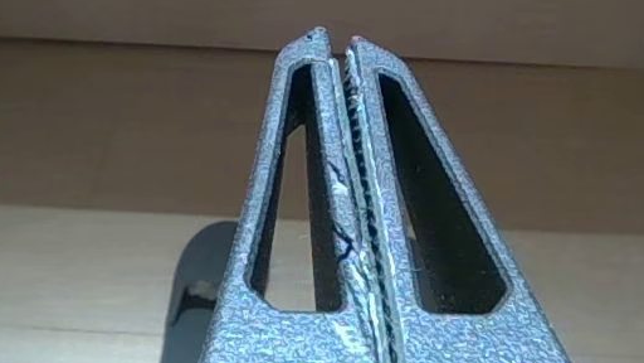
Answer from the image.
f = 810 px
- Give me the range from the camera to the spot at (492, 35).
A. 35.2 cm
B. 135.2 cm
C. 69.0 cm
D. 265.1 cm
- B.
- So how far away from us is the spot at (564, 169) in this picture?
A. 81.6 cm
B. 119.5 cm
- B.
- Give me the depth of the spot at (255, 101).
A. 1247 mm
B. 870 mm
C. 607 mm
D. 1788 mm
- A.
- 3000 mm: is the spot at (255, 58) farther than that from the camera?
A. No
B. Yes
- A.
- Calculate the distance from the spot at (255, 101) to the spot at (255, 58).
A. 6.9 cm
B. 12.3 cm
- B.
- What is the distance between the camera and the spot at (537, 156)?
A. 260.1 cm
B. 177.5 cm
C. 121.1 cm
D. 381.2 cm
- C.
